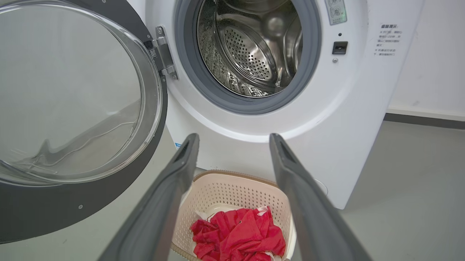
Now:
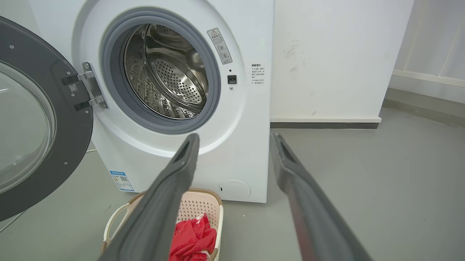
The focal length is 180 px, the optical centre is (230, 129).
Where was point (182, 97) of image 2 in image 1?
[249, 72]
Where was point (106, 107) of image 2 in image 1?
[176, 78]
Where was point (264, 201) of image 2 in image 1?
[342, 207]
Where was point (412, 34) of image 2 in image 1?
out of view
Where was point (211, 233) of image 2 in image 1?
[278, 234]
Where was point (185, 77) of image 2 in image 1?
[256, 48]
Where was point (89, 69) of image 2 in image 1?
[162, 34]
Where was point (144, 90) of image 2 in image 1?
[211, 62]
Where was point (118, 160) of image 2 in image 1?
[183, 135]
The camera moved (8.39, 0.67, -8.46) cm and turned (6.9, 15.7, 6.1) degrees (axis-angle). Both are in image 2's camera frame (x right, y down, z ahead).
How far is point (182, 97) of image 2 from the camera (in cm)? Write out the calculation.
Match in image 1: (249, 72)
Lens distortion: small
Without the rotation = (249, 72) rotated by (-6.9, -15.7, -6.1) degrees = (195, 96)
Disparity in x = 195 - 182 = 13 px
Pixels from centre = 195 - 230 = -35 px
Depth = (focal length × move right - pixels from centre × move ahead) / disparity = (180 × 8.39 - (-35) × (-8.46)) / 13 = (1510.2 - 296.1) / 13 = 1214.1 / 13 = 93.4 cm
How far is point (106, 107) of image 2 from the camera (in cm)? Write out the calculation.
Match in image 1: (176, 78)
Lens distortion: small
Without the rotation = (176, 78) rotated by (-6.9, -15.7, -6.1) degrees = (113, 105)
Disparity in x = 113 - 106 = 7 px, too small to triangulate
Estimated depth ≈ 56.5 cm
